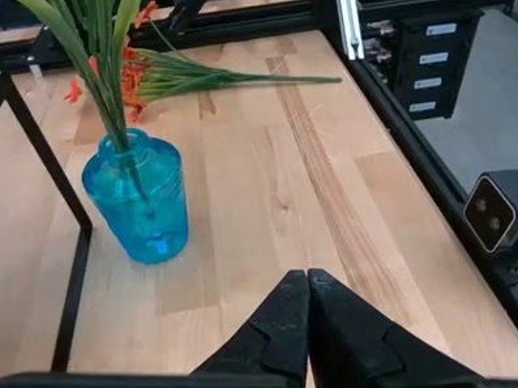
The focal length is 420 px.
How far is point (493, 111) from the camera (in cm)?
192.2
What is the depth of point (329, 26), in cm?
60.7
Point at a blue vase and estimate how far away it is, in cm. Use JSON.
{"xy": [138, 199], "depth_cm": 28.9}
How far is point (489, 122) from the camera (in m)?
1.87
